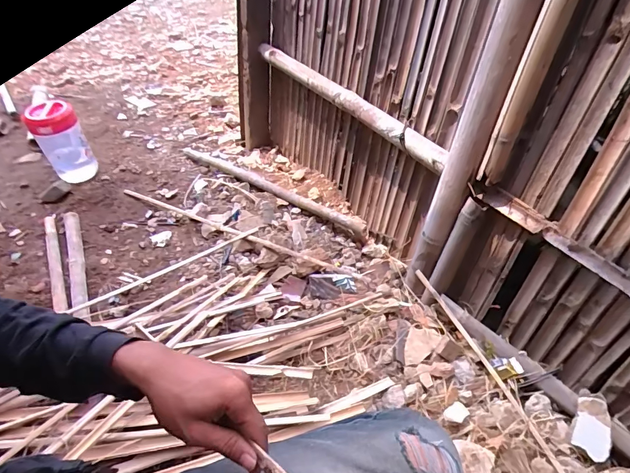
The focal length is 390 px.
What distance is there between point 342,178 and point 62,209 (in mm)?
1004

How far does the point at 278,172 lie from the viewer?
1515 mm

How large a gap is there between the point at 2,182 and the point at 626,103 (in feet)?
6.198

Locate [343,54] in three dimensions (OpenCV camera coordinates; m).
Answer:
(0.085, -0.537, 1.147)

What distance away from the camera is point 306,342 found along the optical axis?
980mm

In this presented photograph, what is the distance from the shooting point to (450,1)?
841 millimetres

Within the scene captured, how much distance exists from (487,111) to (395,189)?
0.399 meters

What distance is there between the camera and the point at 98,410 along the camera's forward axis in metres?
0.795

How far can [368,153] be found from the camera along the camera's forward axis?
1182 mm

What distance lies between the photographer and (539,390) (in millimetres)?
869

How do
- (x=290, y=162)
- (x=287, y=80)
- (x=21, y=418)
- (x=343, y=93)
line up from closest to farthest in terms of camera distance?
(x=21, y=418), (x=343, y=93), (x=287, y=80), (x=290, y=162)

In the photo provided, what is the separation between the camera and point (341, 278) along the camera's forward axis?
43.39 inches

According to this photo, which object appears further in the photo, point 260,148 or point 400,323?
point 260,148

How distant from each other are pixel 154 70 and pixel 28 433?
2401 millimetres

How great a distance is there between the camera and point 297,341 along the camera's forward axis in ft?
3.197

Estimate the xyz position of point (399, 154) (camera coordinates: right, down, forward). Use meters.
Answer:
(0.230, -0.221, 1.055)

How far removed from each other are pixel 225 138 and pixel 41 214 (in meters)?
0.814

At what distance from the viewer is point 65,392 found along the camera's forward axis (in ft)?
1.349

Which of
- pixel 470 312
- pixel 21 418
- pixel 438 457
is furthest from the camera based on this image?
pixel 470 312

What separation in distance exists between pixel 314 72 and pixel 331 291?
0.731 m

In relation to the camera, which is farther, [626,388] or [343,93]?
[343,93]

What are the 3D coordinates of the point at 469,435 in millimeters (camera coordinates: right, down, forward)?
(320, 413, 809)

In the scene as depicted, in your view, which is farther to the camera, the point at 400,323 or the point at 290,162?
the point at 290,162
